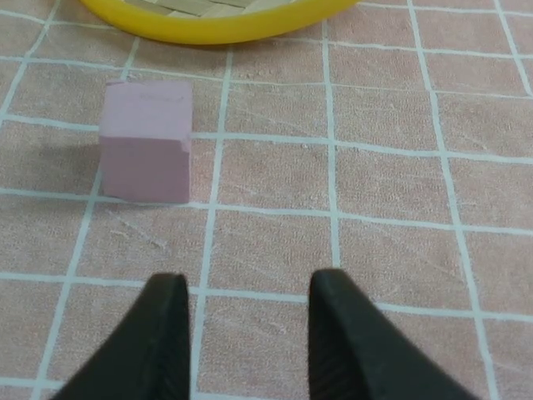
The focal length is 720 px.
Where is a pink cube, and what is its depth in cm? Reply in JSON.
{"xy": [147, 107], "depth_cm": 27.7}
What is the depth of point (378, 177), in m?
0.299
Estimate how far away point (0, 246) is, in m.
0.268
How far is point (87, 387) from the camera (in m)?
0.081
